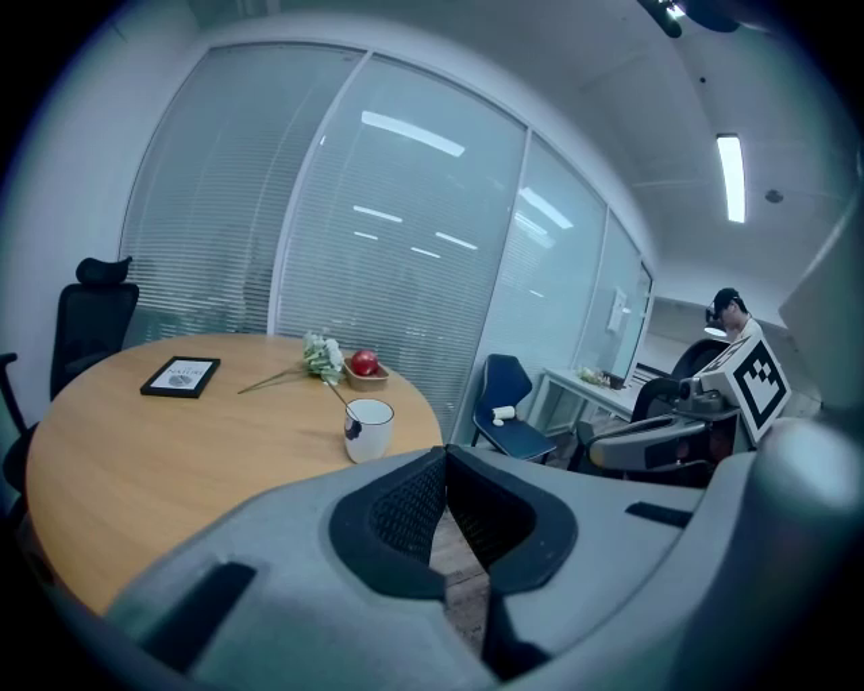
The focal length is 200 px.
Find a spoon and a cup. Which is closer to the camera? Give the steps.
Spoon: at (334, 393), depth ≈ 48.7 cm
Cup: at (366, 431), depth ≈ 27.5 cm
Comparison: 27.5 < 48.7
Closer: cup
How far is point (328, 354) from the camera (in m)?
0.540
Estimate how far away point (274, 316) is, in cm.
75.3
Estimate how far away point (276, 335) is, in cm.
76.7
